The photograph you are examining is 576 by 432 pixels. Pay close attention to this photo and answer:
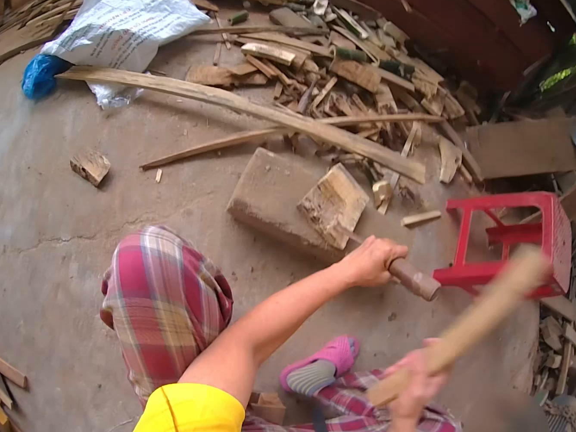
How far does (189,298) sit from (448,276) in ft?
2.759

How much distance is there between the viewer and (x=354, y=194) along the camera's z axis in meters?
0.583

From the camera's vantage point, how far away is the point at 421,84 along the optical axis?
0.943 meters

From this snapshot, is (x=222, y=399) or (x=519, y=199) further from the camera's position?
(x=519, y=199)

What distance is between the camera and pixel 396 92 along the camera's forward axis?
0.942 m

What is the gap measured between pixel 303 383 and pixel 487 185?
131.4 cm

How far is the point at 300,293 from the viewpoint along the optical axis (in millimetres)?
360

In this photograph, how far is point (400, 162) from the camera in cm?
75.8

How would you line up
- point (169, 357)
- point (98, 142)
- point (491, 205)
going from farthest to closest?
point (491, 205), point (98, 142), point (169, 357)

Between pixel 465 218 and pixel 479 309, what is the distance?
0.715 m

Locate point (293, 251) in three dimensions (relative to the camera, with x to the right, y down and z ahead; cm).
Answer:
(1.4, 9.3, 69.4)

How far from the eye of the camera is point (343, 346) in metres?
0.638

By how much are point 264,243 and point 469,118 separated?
4.080ft

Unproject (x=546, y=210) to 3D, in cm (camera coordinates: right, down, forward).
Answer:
(76.0, -3.8, 49.8)

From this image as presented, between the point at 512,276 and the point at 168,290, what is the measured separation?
36.7 centimetres

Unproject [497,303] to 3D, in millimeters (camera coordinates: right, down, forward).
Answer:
(237, 95, 217)

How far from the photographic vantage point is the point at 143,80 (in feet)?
2.092

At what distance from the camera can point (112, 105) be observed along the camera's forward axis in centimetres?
63.0

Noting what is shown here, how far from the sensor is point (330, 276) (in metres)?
0.398

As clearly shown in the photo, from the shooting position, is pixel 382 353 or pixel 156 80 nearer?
pixel 156 80

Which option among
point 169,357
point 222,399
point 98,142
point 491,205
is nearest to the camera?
point 222,399

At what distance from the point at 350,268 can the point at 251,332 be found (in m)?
0.194

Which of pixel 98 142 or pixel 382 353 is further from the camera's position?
pixel 382 353
